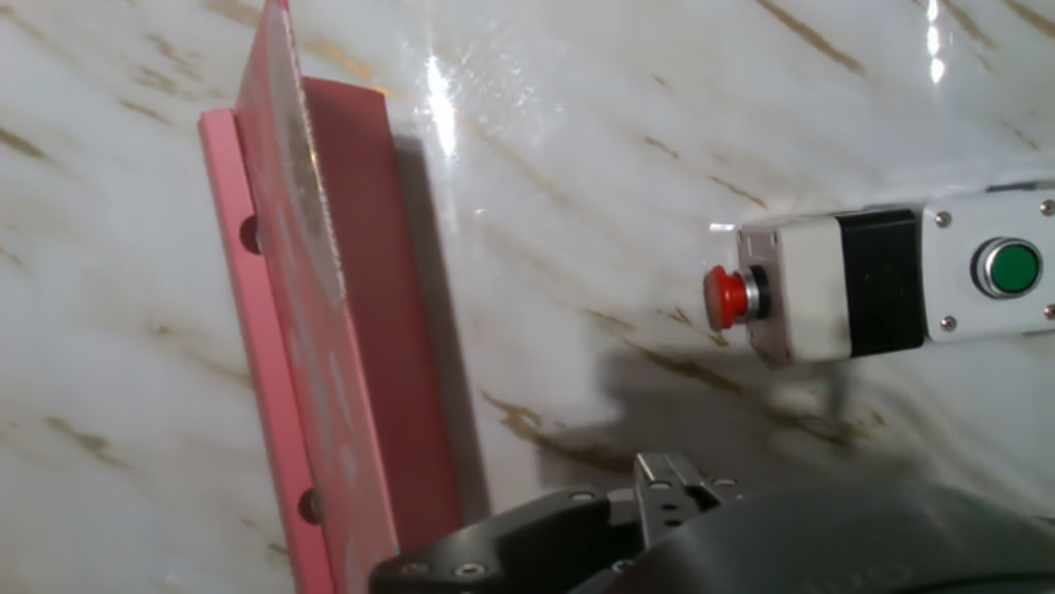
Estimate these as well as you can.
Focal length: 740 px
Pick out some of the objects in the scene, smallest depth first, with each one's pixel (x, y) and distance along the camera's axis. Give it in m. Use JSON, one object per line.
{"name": "pink metal bracket", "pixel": [317, 238], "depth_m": 0.256}
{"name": "push button control box", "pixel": [872, 281], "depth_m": 0.373}

